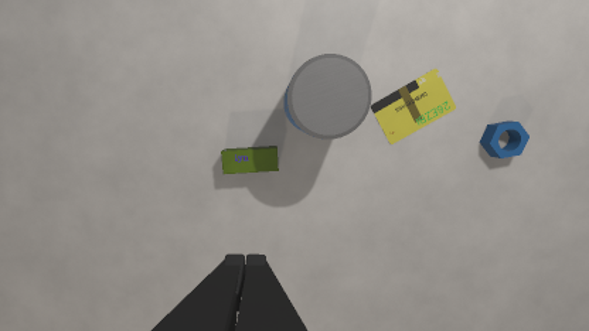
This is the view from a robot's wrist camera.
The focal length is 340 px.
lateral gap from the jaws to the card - 18.2 centimeters to the right
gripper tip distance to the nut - 39.0 centimeters
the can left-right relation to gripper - Right
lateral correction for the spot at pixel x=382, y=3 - 13.9 centimeters to the right
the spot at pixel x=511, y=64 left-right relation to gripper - Right
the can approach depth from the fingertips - 15.9 centimeters
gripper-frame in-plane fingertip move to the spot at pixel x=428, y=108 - 19.8 centimeters to the right; 6.6 centimeters up
